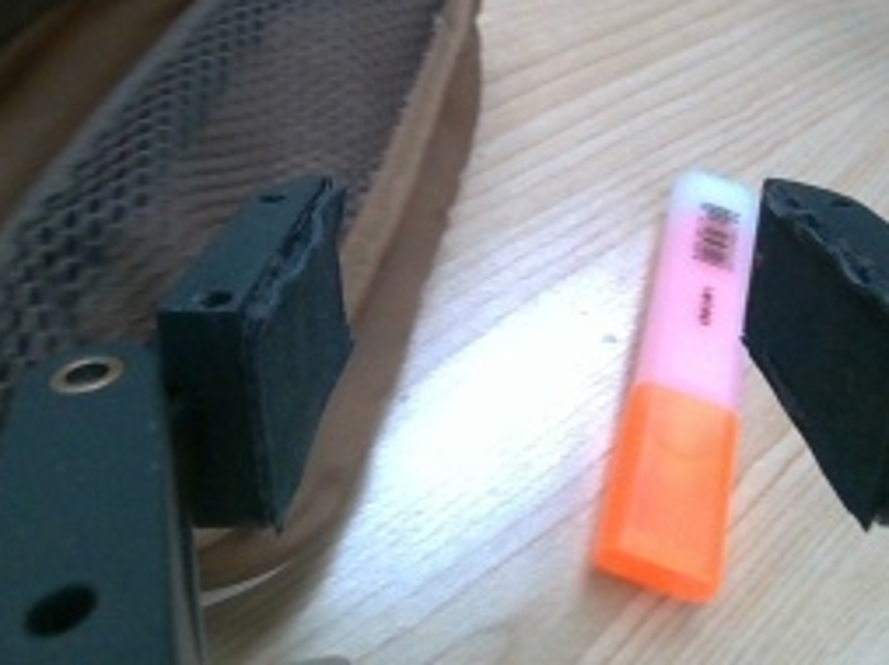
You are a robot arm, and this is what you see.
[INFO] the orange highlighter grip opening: 2.3 cm
